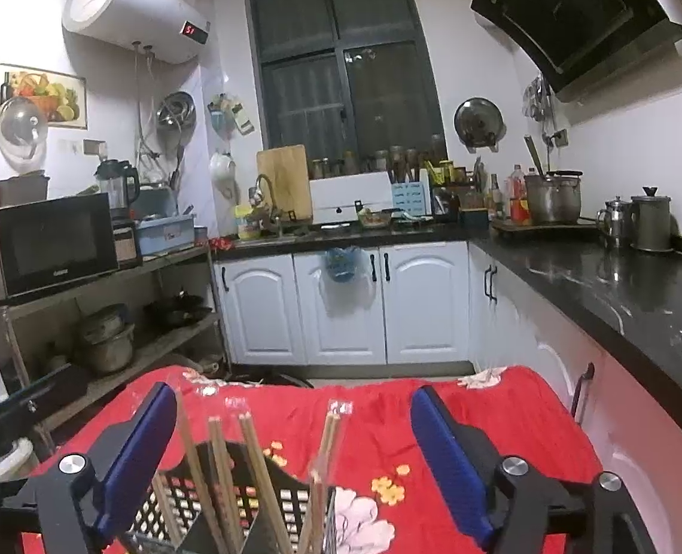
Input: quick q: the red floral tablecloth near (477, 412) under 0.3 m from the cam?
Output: No.
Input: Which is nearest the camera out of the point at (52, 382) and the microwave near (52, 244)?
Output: The point at (52, 382).
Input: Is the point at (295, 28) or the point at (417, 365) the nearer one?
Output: The point at (417, 365).
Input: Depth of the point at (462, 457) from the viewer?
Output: 0.08 m.
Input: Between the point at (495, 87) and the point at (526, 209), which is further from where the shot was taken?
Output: The point at (495, 87).
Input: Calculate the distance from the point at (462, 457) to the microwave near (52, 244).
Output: 1.14 m.
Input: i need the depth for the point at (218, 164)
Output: 2.04 m.
